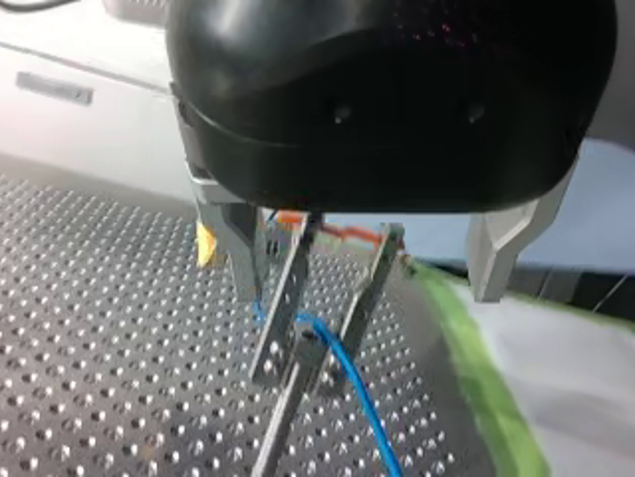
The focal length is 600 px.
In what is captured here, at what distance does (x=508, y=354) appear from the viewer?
0.530m

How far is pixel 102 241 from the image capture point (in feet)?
1.627

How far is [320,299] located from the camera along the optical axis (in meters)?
0.515

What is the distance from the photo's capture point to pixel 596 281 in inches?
44.94

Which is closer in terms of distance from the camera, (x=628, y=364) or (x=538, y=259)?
(x=628, y=364)

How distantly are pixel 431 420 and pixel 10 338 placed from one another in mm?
260

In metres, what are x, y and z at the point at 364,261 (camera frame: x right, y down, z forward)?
(0.049, 0.024, 0.637)

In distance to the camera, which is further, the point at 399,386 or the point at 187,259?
the point at 187,259

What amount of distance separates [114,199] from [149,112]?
20.06 inches

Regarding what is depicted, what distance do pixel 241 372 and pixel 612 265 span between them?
1.744 ft

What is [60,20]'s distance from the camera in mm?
1157

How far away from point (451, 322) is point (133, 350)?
0.980 feet

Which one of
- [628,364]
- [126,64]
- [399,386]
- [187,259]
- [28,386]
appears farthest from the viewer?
[126,64]

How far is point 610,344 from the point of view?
2.098 ft

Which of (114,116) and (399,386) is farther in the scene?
(114,116)

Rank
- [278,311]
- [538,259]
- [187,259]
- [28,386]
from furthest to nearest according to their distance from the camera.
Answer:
[538,259] → [187,259] → [28,386] → [278,311]

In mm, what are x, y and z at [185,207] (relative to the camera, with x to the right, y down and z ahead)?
(-136, -32, 624)

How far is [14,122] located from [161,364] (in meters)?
0.835

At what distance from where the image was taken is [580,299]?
1177 millimetres

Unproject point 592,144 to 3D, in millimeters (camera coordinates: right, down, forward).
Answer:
(505, -173, 1112)

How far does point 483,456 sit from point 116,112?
883mm

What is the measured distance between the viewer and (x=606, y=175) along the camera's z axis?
3.211 ft

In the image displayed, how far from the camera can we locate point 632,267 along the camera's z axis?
72.4cm
